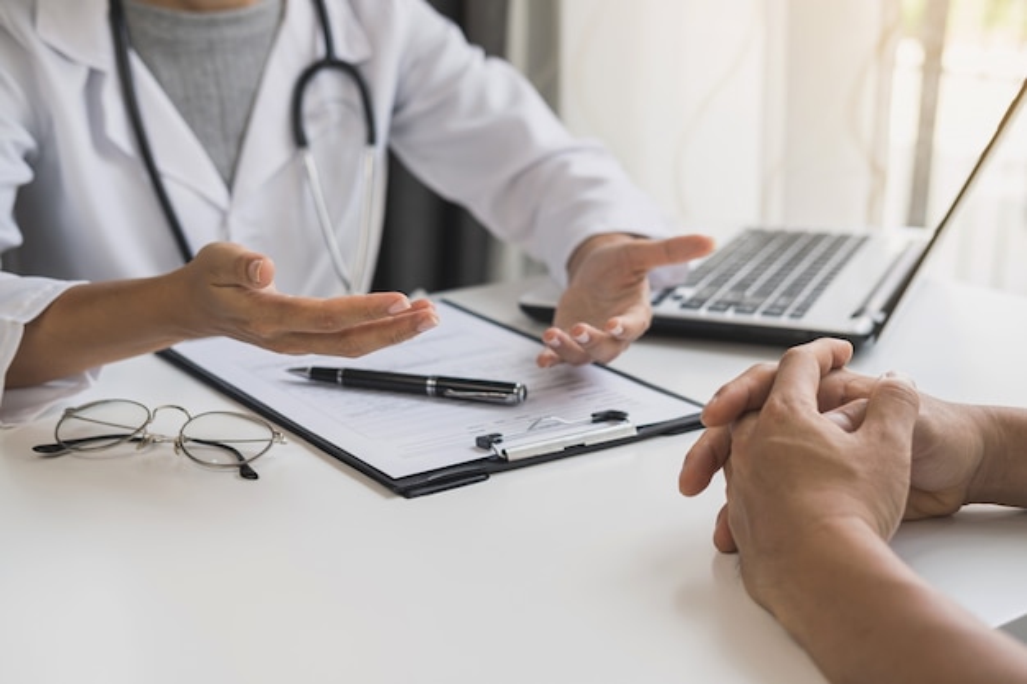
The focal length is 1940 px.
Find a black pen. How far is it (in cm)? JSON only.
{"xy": [419, 384], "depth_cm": 116.9}
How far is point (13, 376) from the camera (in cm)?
118.4
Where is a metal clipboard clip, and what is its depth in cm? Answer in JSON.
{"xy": [558, 435], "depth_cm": 109.8}
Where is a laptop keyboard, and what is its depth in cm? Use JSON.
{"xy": [765, 273], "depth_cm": 139.9}
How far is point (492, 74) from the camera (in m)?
1.613
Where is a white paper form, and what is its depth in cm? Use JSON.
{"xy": [430, 420], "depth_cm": 113.1}
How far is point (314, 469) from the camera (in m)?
1.084
